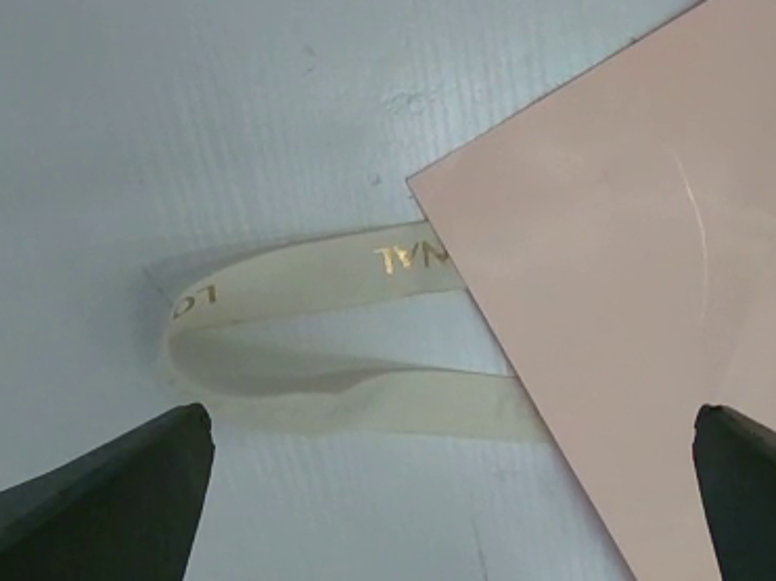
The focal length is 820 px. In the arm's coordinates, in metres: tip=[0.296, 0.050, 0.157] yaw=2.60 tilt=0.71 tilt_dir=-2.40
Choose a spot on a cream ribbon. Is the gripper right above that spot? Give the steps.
Cream ribbon: at (321, 276)
Going straight down, the gripper lands at: (355, 298)
Offset right in the picture ≈ -0.012 m
Offset up in the picture ≈ 0.008 m
Picture right, in the arm's axes = (cos(yaw), sin(yaw)) = (cos(2.60), sin(2.60)) = (-0.857, 0.516)
Picture up, in the arm's axes = (-sin(yaw), cos(yaw)) = (-0.516, -0.857)
Move = offset right · picture right + offset up · picture up = -0.012 · (-0.857, 0.516) + 0.008 · (-0.516, -0.857) = (0.006, -0.013) m
New position = tip + move = (0.296, 0.050) + (0.006, -0.013) = (0.302, 0.037) m
Length of the move = √(0.006² + (-0.013)²) = 0.014 m
Lined up (within 0.02 m)? 0.014 < 0.02, so yes
